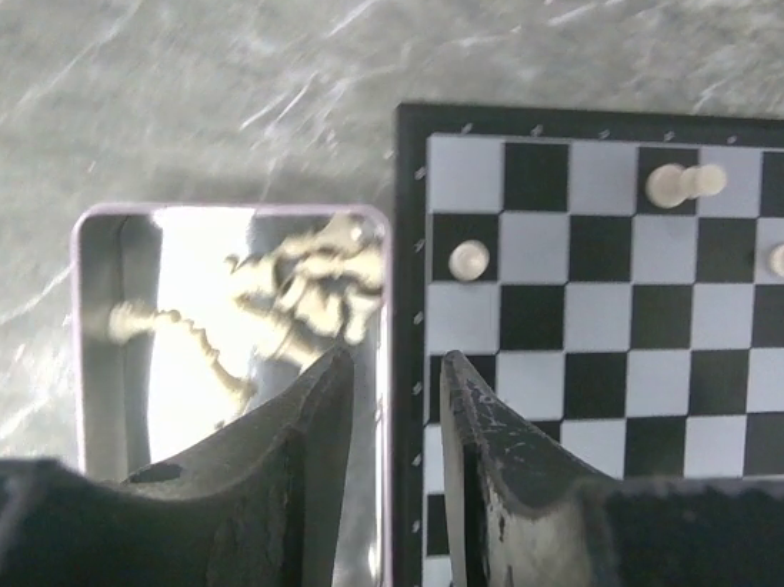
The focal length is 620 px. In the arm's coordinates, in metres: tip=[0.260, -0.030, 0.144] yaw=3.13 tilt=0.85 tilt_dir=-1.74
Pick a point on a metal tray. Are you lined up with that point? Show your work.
Metal tray: at (152, 249)
Where the gripper would land if lowered vertically: (358, 312)
Error right in the image ≈ -0.089 m
Error up in the image ≈ 0.027 m
Image right, in the arm's axes = (cos(yaw), sin(yaw)) = (cos(3.13), sin(3.13)) = (-1.000, 0.012)
Image up, in the arm's axes = (-sin(yaw), cos(yaw)) = (-0.012, -1.000)
Move = error right × image right + error up × image up = -0.089 × (-1.000, 0.012) + 0.027 × (-0.012, -1.000) = (0.089, -0.028) m
New position = tip + move = (0.260, -0.030) + (0.089, -0.028) = (0.349, -0.058) m
Distance to move = √(0.089² + (-0.028)²) = 0.093 m
Lined up (within 0.02 m)? 0.093 ≥ 0.02, so no
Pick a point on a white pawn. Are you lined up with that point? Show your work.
White pawn: at (677, 183)
Where the gripper would land if lowered vertically: (358, 312)
Error right in the image ≈ 0.137 m
Error up in the image ≈ 0.059 m
Image right, in the arm's axes = (cos(yaw), sin(yaw)) = (cos(3.13), sin(3.13)) = (-1.000, 0.012)
Image up, in the arm's axes = (-sin(yaw), cos(yaw)) = (-0.012, -1.000)
Move = error right × image right + error up × image up = 0.137 × (-1.000, 0.012) + 0.059 × (-0.012, -1.000) = (-0.138, -0.057) m
New position = tip + move = (0.260, -0.030) + (-0.138, -0.057) = (0.122, -0.087) m
Distance to move = √((-0.138)² + (-0.057)²) = 0.149 m
Lined up (within 0.02 m)? 0.149 ≥ 0.02, so no
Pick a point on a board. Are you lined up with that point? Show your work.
Board: at (697, 366)
Where the gripper would land if lowered vertically: (358, 312)
Error right in the image ≈ 0.161 m
Error up in the image ≈ -0.025 m
Image right, in the arm's axes = (cos(yaw), sin(yaw)) = (cos(3.13), sin(3.13)) = (-1.000, 0.012)
Image up, in the arm's axes = (-sin(yaw), cos(yaw)) = (-0.012, -1.000)
Move = error right × image right + error up × image up = 0.161 × (-1.000, 0.012) + (-0.025) × (-0.012, -1.000) = (-0.161, 0.027) m
New position = tip + move = (0.260, -0.030) + (-0.161, 0.027) = (0.099, -0.003) m
Distance to move = √((-0.161)² + 0.027²) = 0.163 m
Lined up (within 0.02 m)? 0.163 ≥ 0.02, so no
